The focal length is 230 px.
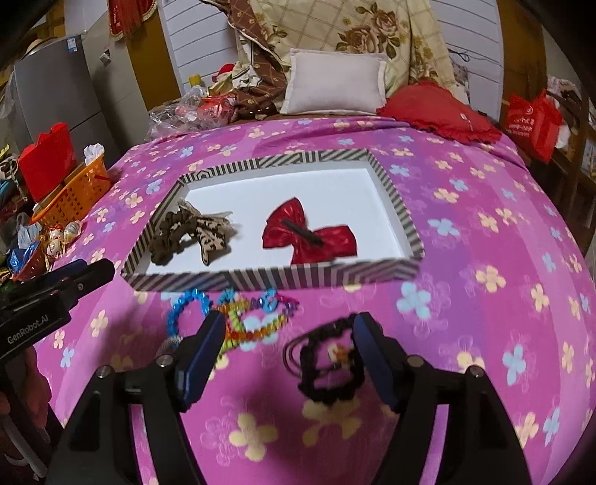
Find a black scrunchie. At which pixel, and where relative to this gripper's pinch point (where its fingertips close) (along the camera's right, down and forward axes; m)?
(329, 369), offset (0.031, 0.052, 0.029)

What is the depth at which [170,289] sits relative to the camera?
0.228 metres

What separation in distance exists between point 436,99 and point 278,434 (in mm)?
822

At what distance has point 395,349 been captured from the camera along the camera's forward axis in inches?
3.07

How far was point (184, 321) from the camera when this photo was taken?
208 mm

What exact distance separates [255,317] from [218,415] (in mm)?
96

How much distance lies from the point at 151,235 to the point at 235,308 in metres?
0.183

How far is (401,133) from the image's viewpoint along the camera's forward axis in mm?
451

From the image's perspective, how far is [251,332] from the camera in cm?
18.2

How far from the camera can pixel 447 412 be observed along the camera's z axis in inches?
4.39

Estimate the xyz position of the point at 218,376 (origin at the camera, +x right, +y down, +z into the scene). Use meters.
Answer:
(-0.059, 0.103, 0.167)

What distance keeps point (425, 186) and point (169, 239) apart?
37.6 centimetres

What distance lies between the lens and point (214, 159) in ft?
1.419

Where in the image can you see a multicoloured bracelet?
(256, 321)

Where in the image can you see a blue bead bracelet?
(186, 306)

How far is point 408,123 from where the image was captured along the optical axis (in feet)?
1.576

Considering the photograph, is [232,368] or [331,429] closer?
[331,429]

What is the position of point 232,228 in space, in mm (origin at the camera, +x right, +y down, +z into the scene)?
(-72, -34, 287)

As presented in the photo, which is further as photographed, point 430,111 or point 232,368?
point 430,111

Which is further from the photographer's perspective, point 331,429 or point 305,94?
point 305,94
